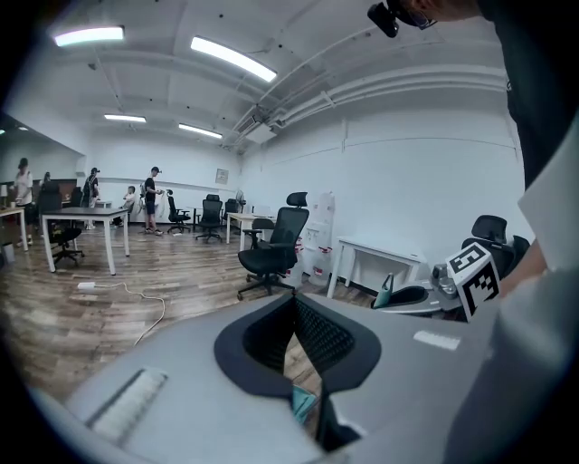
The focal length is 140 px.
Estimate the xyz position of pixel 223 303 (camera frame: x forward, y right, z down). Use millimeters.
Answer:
(1180, -676, 728)

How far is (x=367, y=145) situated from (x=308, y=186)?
122.4 cm

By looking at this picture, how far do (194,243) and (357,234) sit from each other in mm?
3221

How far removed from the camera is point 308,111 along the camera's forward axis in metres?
1.90

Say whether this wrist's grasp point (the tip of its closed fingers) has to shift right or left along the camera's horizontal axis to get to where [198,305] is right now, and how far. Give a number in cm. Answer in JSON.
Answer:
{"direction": "left", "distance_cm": 88.0}

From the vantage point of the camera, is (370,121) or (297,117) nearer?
(370,121)

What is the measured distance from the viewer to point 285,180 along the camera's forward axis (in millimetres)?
2938

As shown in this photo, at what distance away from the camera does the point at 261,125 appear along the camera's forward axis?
102.52 inches

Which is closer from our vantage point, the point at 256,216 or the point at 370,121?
the point at 370,121

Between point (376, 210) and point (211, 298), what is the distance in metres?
2.22

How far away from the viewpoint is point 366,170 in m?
1.70

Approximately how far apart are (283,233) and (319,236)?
0.66 m

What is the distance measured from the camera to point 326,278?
72.21 inches

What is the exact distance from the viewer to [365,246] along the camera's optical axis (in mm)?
1179

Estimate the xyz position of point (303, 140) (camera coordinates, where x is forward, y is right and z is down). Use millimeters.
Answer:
(2556, 264, -1891)

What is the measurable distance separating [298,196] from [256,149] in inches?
138.53

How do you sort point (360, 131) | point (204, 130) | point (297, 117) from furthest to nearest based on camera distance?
point (204, 130) > point (297, 117) > point (360, 131)

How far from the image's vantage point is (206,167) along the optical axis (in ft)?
13.54

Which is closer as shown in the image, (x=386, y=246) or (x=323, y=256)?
(x=386, y=246)

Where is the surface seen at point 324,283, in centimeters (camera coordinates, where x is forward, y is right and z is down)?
(182.8, 47.2, 75.4)

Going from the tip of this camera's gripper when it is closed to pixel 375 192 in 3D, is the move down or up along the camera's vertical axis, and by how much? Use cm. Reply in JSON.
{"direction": "up", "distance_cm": 55.7}

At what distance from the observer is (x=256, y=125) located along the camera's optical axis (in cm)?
269.4

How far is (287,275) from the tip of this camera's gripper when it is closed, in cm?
164.0

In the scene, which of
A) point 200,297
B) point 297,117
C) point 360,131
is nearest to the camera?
point 200,297

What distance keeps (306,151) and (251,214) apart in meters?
1.84

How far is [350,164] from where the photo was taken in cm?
187.0

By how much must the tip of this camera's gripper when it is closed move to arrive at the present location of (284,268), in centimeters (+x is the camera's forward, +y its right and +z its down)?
(113.9, -6.8, 31.0)
